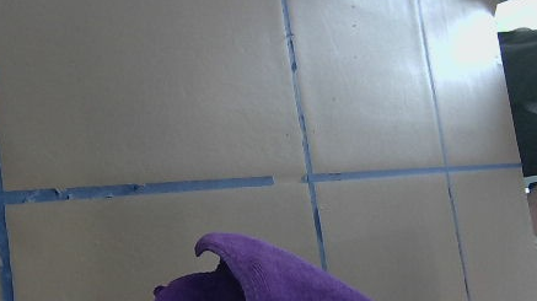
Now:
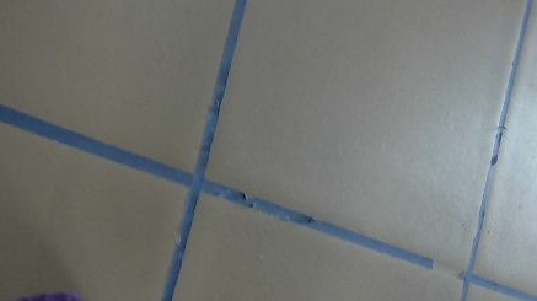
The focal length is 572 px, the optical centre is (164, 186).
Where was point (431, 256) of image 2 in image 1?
[269, 173]
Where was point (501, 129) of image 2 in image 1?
[290, 36]
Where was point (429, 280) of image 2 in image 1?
[275, 196]
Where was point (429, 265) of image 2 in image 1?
[270, 182]
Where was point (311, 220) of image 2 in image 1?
[136, 187]
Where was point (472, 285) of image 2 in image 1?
[317, 184]
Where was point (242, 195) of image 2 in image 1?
[53, 192]
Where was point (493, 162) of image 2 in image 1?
[294, 69]
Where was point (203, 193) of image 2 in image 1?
[8, 205]
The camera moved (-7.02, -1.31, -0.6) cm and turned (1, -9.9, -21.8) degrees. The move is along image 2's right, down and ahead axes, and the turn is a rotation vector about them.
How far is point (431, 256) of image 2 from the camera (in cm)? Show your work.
Match in image 1: (269, 173)
Lens distortion: small
With the camera's turn undone = (269, 173) rotated by (-1, 9.9, 21.8) degrees = (368, 243)
Shift in x = 368 − 431 = -63 px
Pixels from centre = 368 − 164 = 204 px
Depth = (focal length × move right − pixels from centre × move ahead) / shift = (572 × (-7.02) − 204 × (-0.6)) / (-63) = (-4015.44 − (-122.4)) / (-63) = -3893.04 / (-63) = 61.8 cm
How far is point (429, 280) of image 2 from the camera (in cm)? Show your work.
Match in image 1: (275, 196)
Lens distortion: small
With the camera's turn undone = (275, 196) rotated by (-1, 9.9, 21.8) degrees = (365, 268)
Shift in x = 365 − 429 = -64 px
Pixels from centre = 365 − 164 = 201 px
Depth = (focal length × move right − pixels from centre × move ahead) / shift = (572 × (-7.02) − 201 × (-0.6)) / (-64) = (-4015.44 − (-120.6)) / (-64) = -3894.84 / (-64) = 60.9 cm
